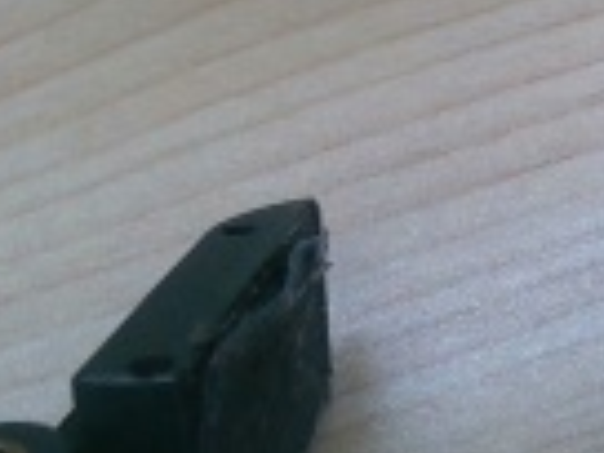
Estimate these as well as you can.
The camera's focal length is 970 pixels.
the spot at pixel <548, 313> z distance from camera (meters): 0.109
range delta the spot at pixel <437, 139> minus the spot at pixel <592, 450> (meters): 0.023
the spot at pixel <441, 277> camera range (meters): 0.114
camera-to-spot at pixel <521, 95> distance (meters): 0.125
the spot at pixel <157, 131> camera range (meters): 0.131
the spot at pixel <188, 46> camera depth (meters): 0.137
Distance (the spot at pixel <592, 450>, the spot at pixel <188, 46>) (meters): 0.076
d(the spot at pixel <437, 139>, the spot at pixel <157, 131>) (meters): 0.036
